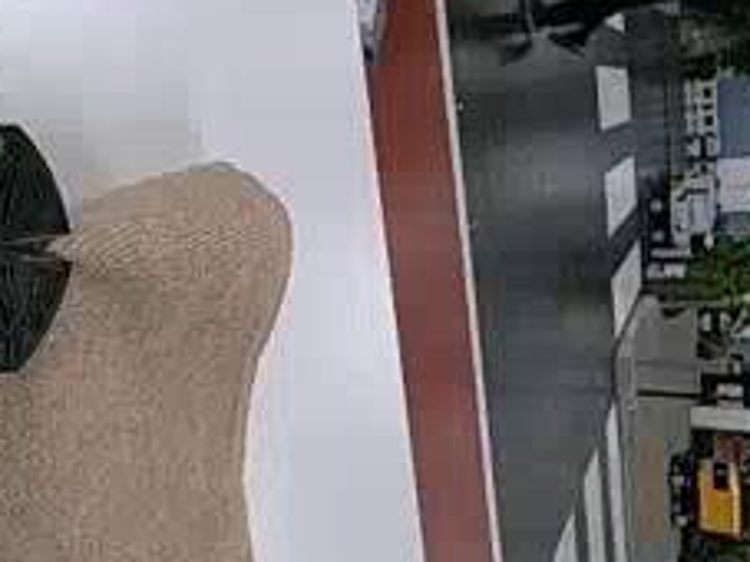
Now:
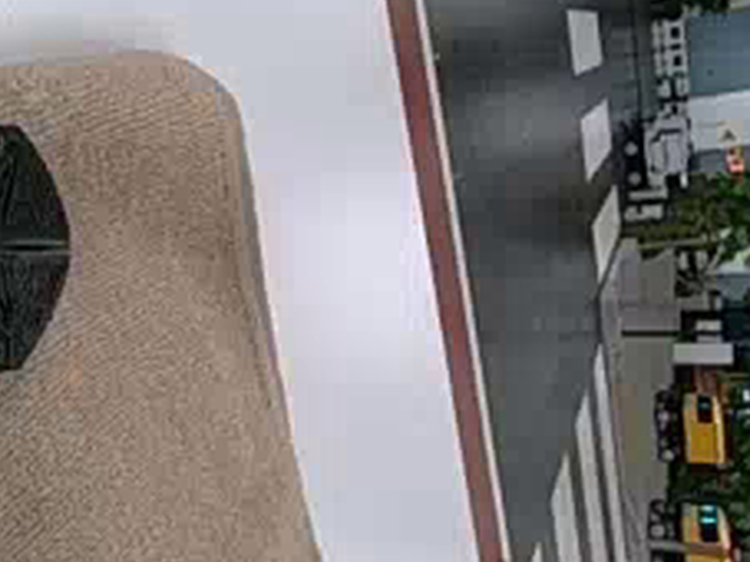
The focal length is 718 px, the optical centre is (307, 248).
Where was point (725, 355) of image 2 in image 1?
[745, 421]
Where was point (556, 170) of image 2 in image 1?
[576, 223]
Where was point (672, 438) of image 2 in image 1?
[686, 503]
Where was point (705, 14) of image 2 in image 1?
[738, 76]
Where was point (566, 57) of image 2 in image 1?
[593, 112]
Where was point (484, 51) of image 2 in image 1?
[509, 104]
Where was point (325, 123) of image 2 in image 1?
[293, 193]
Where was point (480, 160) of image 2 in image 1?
[498, 210]
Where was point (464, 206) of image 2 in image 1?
[479, 255]
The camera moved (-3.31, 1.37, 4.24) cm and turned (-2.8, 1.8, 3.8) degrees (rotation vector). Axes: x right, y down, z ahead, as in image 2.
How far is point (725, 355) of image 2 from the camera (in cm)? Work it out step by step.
Same point in image 1: (745, 421)
Lens distortion: small
Without the rotation = (745, 421) rotated by (2.8, -1.8, -3.8) degrees = (720, 354)
Shift in x = 720 − 725 = -5 px, too small to triangulate
Estimated depth ≈ 1104.0 cm
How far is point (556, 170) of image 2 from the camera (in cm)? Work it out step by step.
Same point in image 1: (576, 223)
Lens distortion: small
Without the rotation = (576, 223) rotated by (2.8, -1.8, -3.8) degrees = (548, 171)
Shift in x = 548 − 556 = -8 px, too small to triangulate
Estimated depth ≈ 515.2 cm
